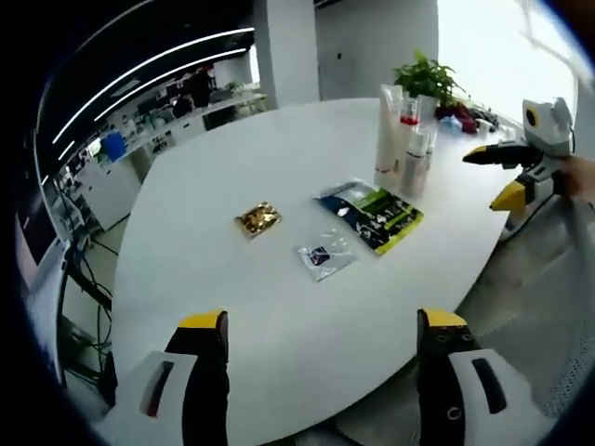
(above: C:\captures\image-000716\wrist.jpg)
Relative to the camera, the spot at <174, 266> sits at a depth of 10 inches.
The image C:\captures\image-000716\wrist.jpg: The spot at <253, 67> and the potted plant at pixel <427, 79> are 191 inches apart.
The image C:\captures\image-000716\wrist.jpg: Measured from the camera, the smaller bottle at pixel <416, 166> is 11 inches away.
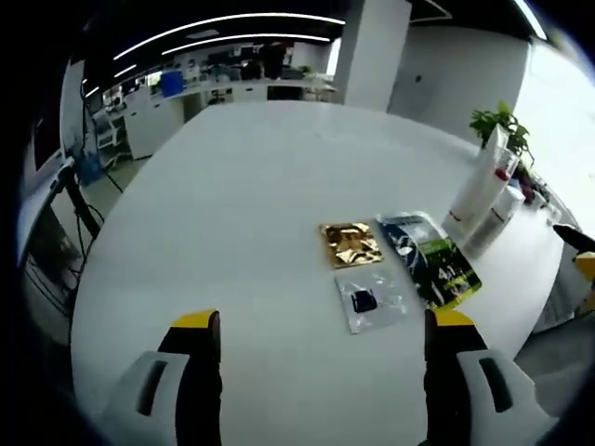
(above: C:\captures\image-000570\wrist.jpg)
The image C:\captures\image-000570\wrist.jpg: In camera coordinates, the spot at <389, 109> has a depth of 108 inches.
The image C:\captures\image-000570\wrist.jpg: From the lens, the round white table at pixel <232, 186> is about 11 inches away.
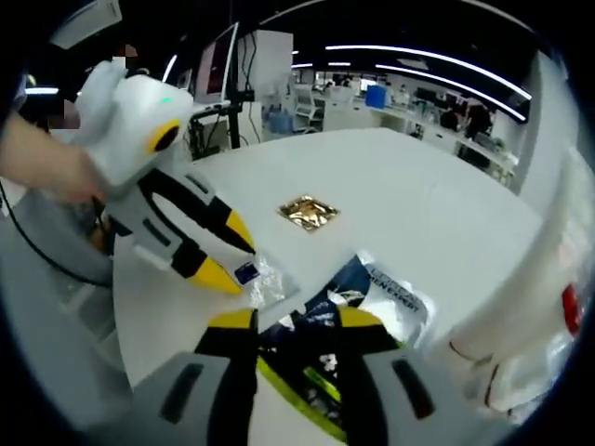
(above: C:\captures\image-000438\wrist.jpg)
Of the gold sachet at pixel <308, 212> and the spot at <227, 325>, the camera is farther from the gold sachet at pixel <308, 212>.
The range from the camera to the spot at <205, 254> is 5 inches.
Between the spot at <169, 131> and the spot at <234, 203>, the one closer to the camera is the spot at <169, 131>.
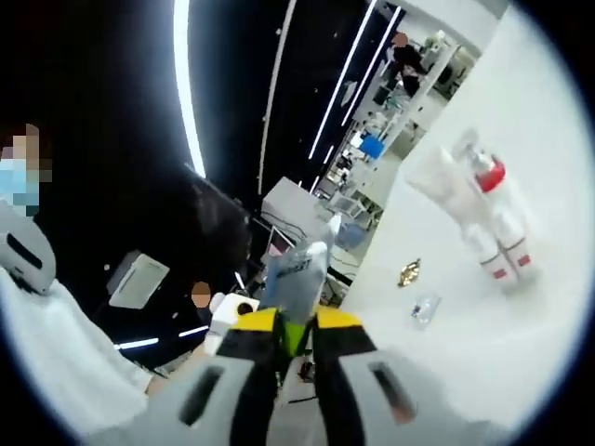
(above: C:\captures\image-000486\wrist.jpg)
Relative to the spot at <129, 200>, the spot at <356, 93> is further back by 115 inches.
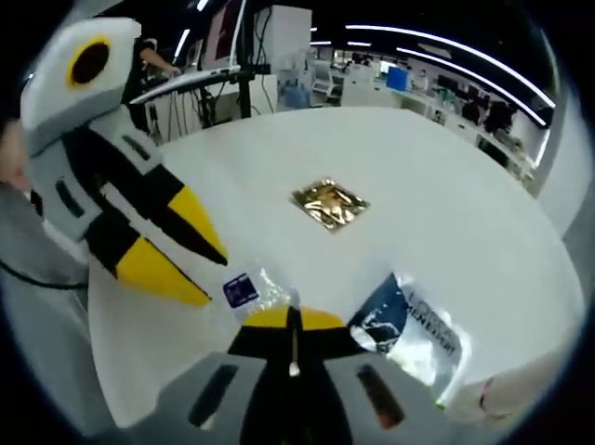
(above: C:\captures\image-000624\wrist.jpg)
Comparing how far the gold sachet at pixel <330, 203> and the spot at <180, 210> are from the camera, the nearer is the spot at <180, 210>.
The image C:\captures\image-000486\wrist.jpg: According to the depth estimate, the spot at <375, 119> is 180 inches from the camera.
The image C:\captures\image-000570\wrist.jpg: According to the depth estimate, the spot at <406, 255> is 9 inches from the camera.
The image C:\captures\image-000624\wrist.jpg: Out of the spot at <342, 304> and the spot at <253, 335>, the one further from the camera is the spot at <342, 304>.
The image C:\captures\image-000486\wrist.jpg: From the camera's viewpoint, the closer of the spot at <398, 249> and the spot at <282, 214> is the spot at <398, 249>.
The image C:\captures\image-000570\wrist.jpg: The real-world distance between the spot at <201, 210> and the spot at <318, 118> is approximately 22 inches.
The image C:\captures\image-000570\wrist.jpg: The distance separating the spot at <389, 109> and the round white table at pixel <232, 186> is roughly 135 inches.
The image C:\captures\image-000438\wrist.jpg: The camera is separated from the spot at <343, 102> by 96 inches.
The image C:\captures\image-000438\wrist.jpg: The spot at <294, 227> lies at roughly 10 inches from the camera.
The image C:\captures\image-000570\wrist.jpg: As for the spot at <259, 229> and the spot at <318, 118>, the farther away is the spot at <318, 118>.
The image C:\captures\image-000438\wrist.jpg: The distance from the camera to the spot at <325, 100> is 100 inches.
